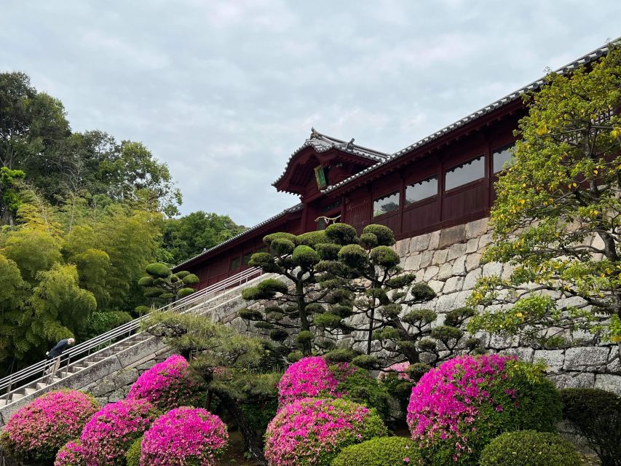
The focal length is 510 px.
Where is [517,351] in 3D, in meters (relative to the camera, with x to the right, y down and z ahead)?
(3.49, 1.99, 8.52)

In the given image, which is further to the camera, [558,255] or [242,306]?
[242,306]

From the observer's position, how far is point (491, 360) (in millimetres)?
5887

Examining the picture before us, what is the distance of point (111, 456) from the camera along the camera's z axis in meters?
8.20

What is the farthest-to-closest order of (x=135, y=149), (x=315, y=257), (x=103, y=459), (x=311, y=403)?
(x=135, y=149) > (x=315, y=257) > (x=103, y=459) > (x=311, y=403)

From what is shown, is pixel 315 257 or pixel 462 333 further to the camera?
pixel 315 257

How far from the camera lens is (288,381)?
27.5ft

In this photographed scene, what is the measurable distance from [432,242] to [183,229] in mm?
27126

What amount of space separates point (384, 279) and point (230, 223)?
1328 inches

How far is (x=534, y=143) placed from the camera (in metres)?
6.42

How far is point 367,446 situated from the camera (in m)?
5.96

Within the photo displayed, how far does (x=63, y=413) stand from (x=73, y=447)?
53.7 inches

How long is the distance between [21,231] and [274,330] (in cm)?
846

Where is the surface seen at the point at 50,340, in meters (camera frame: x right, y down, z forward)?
(-7.00, 2.89, 13.65)

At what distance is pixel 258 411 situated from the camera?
9375 mm

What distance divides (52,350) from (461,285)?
32.8 feet

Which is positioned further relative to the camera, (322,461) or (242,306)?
(242,306)

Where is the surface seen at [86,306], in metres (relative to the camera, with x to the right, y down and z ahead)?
(-6.23, 2.03, 14.09)

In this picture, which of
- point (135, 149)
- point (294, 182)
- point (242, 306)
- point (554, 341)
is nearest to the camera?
point (554, 341)

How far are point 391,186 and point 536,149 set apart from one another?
24.7 ft

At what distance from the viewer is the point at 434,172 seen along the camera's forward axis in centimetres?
1237

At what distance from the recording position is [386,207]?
1402 centimetres

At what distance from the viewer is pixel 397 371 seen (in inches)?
334
